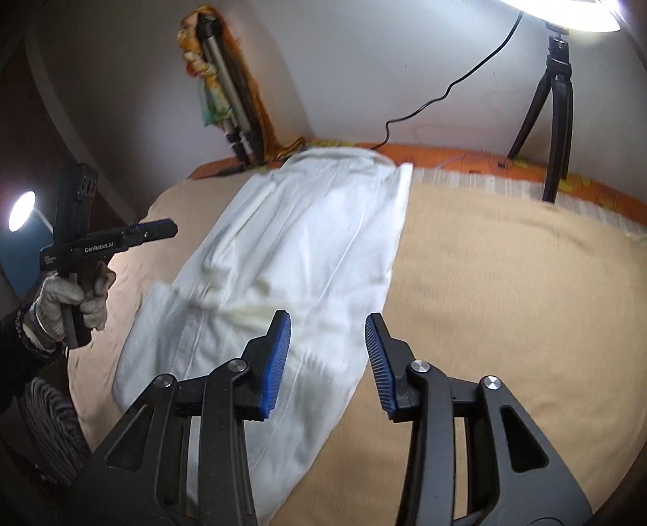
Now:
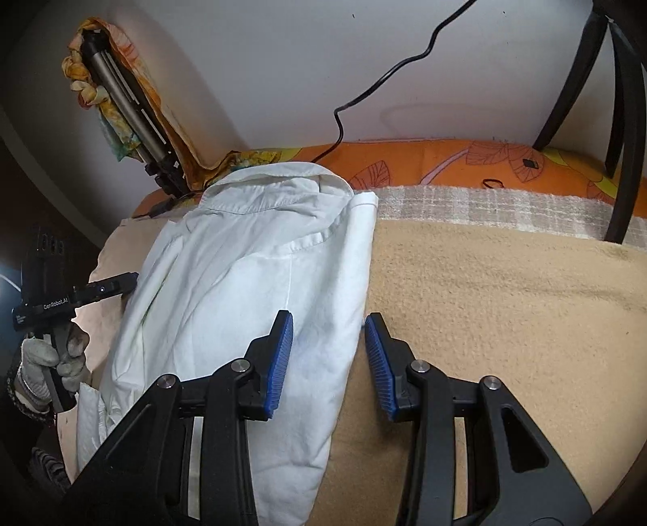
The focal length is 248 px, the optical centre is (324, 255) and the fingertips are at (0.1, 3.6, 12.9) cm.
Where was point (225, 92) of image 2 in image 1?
[308, 94]
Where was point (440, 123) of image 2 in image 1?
[448, 138]
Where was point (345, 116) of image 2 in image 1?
[391, 127]
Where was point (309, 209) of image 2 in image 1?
[372, 172]
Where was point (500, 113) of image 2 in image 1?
[486, 134]
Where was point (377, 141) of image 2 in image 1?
[408, 145]
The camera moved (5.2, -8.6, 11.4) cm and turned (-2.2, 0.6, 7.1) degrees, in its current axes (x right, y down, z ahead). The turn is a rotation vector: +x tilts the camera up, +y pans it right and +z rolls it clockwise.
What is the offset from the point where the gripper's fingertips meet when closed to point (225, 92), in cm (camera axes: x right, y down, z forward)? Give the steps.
In image 1: (308, 94)
Lens distortion: too large to triangulate
Depth by eye ≈ 21.9 cm
Right of the camera ≈ -11.2 cm
Down from the camera ≈ -18.5 cm
From the fingertips = (right, down, depth) − fingertips = (-11.2, -18.5, 21.9) − (0.1, 3.6, 12.9) = (-11.3, -22.1, 9.0) cm
Is that point where the fingertips would close? no
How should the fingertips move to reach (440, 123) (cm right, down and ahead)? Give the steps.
In image 1: (448, 138)
Lens distortion: too large to triangulate
Depth by eye ≈ 18.4 cm
Right of the camera ≈ 10.6 cm
Down from the camera ≈ -12.0 cm
From the fingertips = (right, down, depth) − fingertips = (10.6, -12.0, 18.4) − (0.1, 3.6, 12.9) = (10.5, -15.6, 5.5) cm
Is that point where the fingertips would close? no
